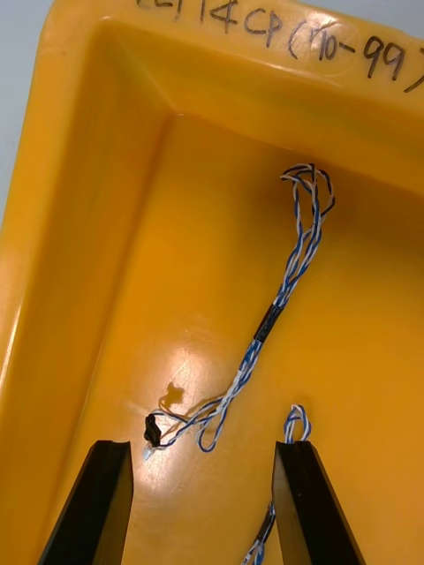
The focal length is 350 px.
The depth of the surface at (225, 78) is 0.106 m.
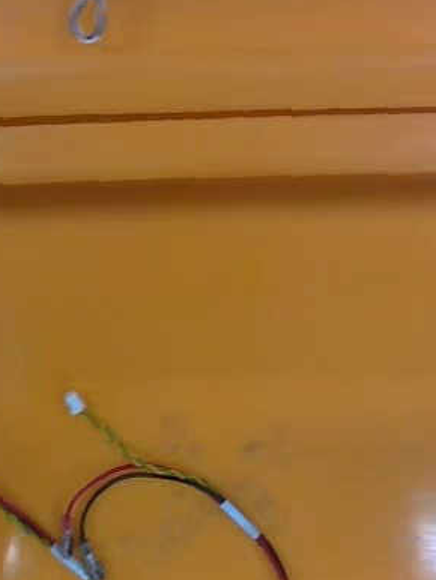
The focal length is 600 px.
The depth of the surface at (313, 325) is 0.243 m.
